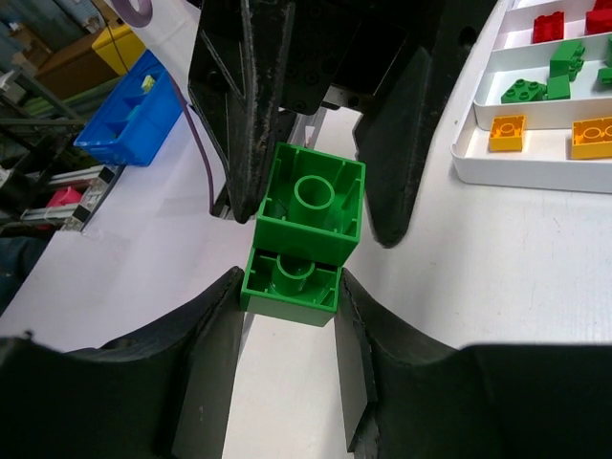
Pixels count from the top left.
Prompt: Suppose the green brick at 523,91 got nudged directly toward the green three-stud-long lego at 309,215. Would it move to the right or left in the image?
a: left
b: right
Response: a: left

Prompt: Which direction should a lid resting on the green three-stud-long lego at 309,215 be shifted in the image to cover the green brick at 523,91 instead, right or left?
a: left
b: right
Response: b: right

Prompt: Considering only the green three-stud-long lego at 309,215 and the green brick at 523,91, is the green three-stud-long lego at 309,215 in the foreground or the background?
a: the background
b: the foreground
Response: b: the foreground

